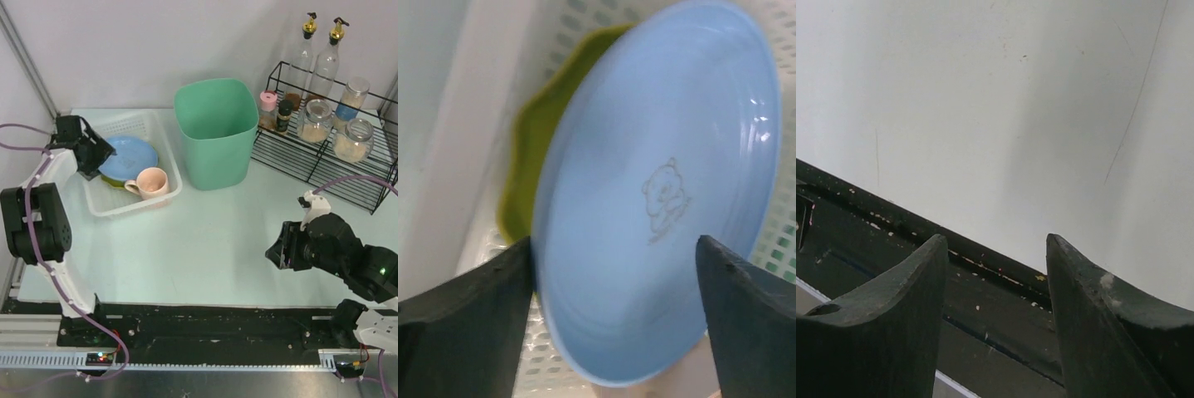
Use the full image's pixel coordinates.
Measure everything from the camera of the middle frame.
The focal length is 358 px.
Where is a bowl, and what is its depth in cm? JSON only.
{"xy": [527, 166], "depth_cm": 18.2}
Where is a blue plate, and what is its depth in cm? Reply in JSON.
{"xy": [655, 207], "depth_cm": 18.4}
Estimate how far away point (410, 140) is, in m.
0.167
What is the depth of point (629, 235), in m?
0.176
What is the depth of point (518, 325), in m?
0.120
